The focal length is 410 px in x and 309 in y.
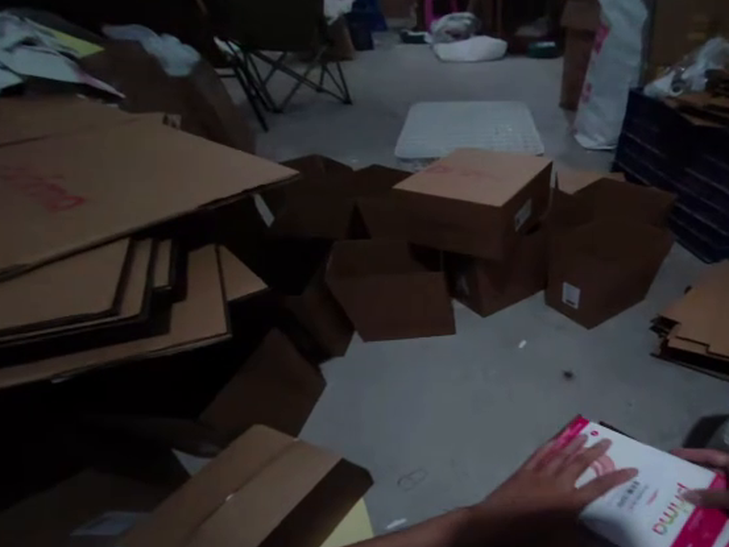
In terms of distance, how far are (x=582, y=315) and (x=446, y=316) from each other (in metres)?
0.33

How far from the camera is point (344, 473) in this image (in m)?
0.59

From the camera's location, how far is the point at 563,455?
380 millimetres

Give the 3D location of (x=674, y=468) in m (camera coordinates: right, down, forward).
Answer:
(0.321, 0.279, 0.330)

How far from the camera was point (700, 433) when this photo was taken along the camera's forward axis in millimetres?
558

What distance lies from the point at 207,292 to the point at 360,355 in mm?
433

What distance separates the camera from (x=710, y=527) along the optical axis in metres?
0.27

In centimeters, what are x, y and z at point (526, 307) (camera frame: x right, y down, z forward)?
(39.7, 10.5, 98.8)

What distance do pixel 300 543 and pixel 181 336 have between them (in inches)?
15.94

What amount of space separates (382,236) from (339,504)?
2.191 ft

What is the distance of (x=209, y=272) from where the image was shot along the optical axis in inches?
27.39

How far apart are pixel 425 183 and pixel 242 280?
35.6 centimetres

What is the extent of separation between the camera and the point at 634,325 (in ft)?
2.72

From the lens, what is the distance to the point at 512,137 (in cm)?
119.6

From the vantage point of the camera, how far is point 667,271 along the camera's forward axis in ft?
3.06

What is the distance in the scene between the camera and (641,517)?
304 mm

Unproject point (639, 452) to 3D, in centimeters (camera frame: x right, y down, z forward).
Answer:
(30.0, 27.1, 36.6)
